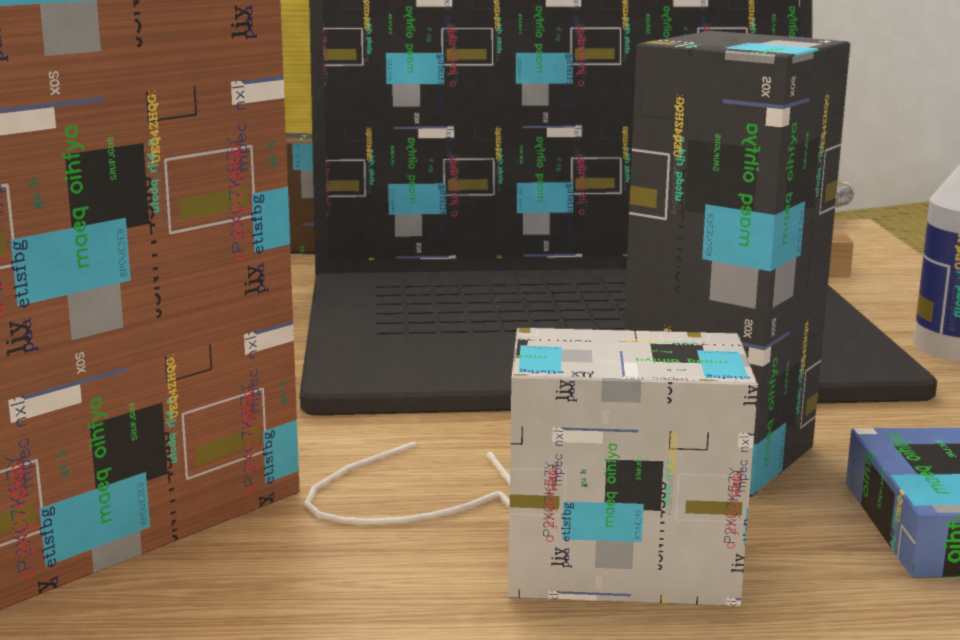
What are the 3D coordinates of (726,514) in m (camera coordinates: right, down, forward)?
(0.093, 0.073, 0.497)

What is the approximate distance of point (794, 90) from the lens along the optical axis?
55.1 centimetres

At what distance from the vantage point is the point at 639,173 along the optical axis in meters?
0.593

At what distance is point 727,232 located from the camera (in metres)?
0.574

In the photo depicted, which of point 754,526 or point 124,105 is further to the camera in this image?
point 754,526

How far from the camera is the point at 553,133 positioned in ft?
2.966

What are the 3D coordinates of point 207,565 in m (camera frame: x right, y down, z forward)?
(-0.111, 0.100, 0.538)

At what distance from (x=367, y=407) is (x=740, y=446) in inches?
9.99

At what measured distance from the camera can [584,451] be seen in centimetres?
49.3

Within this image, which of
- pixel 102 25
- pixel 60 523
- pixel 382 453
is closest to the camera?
pixel 102 25

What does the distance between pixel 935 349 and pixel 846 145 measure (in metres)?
4.336

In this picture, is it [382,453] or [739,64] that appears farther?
[382,453]

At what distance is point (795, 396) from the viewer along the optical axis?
0.621 metres

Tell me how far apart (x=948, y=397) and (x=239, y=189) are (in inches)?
16.14

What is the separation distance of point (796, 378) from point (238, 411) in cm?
25.7

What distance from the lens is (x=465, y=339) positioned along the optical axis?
0.771m

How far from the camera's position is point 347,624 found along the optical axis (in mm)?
495

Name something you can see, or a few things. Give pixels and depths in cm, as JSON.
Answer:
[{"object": "box", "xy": [630, 466], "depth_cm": 49.4}]
